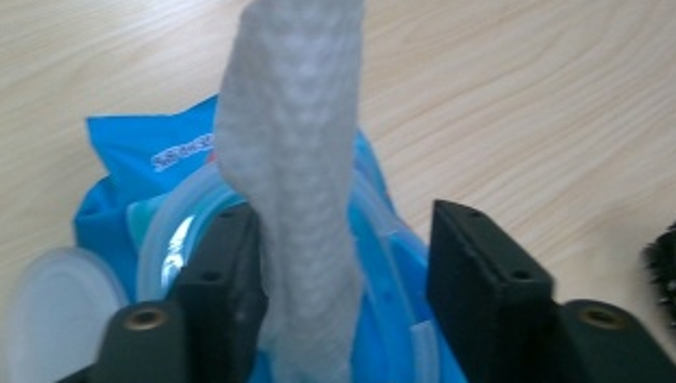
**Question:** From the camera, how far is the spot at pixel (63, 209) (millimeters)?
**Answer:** Roughly 202 millimeters from the viewpoint.

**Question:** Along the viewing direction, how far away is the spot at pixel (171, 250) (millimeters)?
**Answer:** Roughly 122 millimeters from the viewpoint.

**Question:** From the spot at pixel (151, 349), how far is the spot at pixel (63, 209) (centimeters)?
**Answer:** Just about 17.4 centimeters.

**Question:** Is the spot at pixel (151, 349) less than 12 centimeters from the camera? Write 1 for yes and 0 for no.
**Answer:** 1

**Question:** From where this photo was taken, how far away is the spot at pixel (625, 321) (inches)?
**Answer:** Estimated at 2.7 inches.

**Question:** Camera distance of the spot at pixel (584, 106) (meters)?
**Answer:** Estimated at 0.299 meters.

